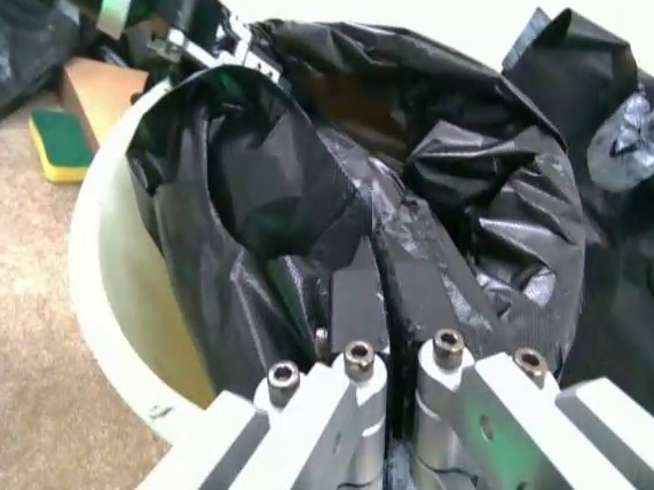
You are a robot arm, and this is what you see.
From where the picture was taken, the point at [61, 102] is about 26.7 inches away.
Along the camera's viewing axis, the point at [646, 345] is 12.6 inches out.
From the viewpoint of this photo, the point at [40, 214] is 21.8 inches away.
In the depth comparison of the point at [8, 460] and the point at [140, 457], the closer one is the point at [8, 460].
